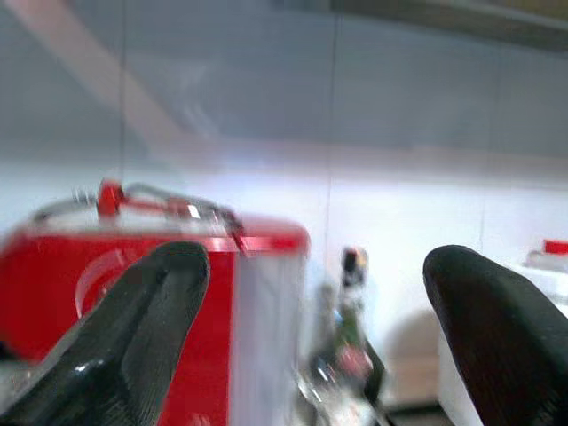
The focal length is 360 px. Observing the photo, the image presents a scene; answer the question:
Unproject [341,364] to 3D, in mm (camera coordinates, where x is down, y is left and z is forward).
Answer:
(177, -63, 431)

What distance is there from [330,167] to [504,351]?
1.566 ft

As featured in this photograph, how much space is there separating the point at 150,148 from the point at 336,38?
12.03 inches

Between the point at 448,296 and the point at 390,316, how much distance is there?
0.523m

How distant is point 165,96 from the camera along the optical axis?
470 millimetres

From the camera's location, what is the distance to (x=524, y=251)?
0.666 m

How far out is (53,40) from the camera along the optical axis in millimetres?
432

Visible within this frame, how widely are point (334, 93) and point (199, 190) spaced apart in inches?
9.46

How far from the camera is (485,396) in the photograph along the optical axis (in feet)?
0.234

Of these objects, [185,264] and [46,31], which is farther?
[46,31]

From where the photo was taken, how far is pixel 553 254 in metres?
0.569

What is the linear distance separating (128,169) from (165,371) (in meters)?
0.437

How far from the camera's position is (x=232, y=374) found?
0.280 metres

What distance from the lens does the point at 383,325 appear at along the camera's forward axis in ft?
1.873

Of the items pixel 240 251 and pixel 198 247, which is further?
pixel 240 251

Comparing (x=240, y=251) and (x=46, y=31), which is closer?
(x=240, y=251)

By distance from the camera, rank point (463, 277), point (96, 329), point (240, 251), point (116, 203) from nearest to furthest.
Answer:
point (96, 329) → point (463, 277) → point (240, 251) → point (116, 203)

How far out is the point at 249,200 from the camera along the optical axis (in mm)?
502

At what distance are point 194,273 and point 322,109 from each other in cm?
47.3

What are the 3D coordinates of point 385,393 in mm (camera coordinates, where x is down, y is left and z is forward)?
(262, -142, 532)

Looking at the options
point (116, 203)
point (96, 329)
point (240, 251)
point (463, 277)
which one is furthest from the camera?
point (116, 203)

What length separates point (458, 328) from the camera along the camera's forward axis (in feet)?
0.270

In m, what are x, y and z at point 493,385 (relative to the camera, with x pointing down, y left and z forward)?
(0.032, -0.039, 0.069)
